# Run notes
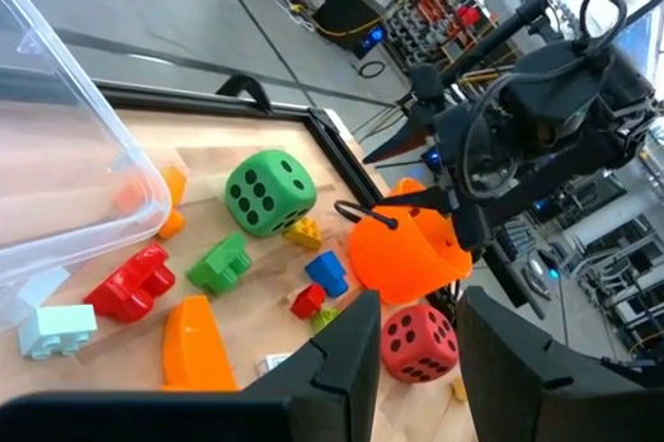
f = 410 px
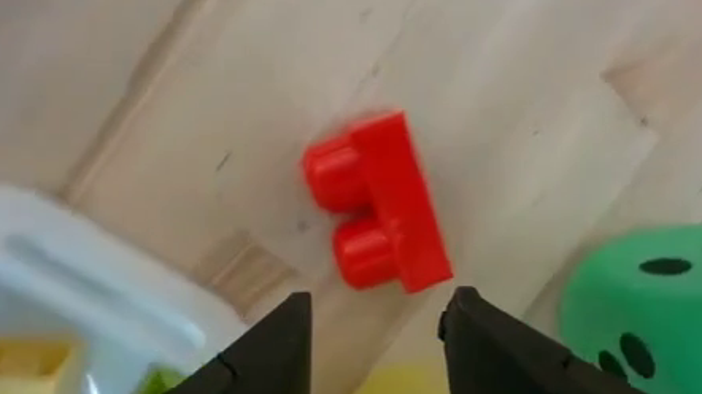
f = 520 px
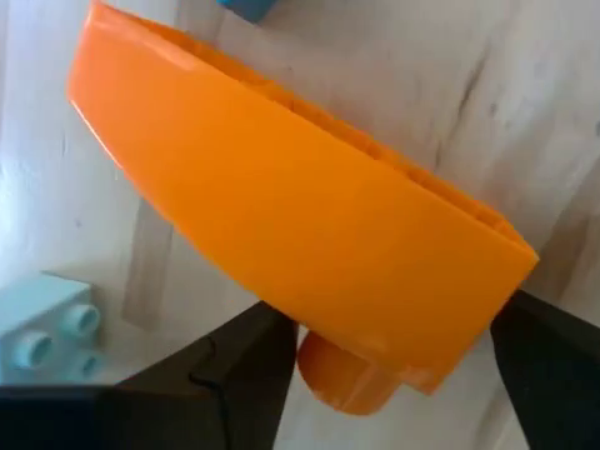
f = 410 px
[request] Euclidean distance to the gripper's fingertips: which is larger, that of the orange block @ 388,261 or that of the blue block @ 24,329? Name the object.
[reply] the blue block
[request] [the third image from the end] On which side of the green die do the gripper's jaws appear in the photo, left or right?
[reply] right
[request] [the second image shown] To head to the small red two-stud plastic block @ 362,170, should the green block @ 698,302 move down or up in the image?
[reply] up
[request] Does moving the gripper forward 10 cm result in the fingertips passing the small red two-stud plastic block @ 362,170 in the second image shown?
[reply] yes
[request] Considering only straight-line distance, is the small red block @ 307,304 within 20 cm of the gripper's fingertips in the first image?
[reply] no
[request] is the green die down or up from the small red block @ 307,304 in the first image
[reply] up
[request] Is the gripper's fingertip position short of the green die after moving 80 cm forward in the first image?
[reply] no
